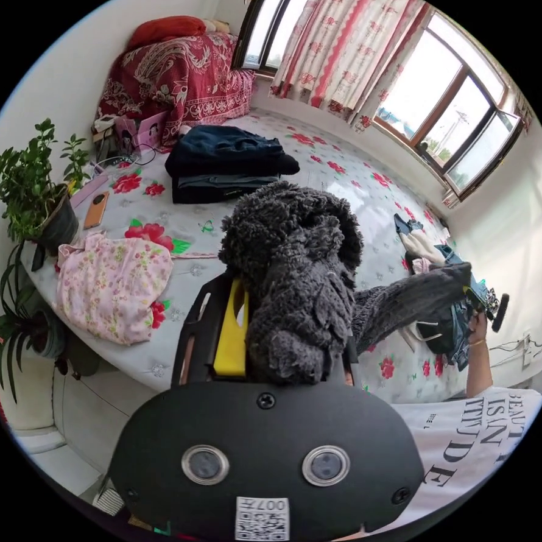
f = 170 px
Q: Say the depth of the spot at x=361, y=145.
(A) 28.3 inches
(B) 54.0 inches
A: (B)
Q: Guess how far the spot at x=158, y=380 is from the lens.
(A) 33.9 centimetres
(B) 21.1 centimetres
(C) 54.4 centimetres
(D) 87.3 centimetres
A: (A)
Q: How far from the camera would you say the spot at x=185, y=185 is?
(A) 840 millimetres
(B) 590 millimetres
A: (B)
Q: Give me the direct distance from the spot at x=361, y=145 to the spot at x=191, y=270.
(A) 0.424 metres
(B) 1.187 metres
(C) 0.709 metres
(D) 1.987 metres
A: (D)
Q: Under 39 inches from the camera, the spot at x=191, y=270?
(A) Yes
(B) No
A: (A)
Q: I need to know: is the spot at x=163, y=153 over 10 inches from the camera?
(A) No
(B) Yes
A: (B)
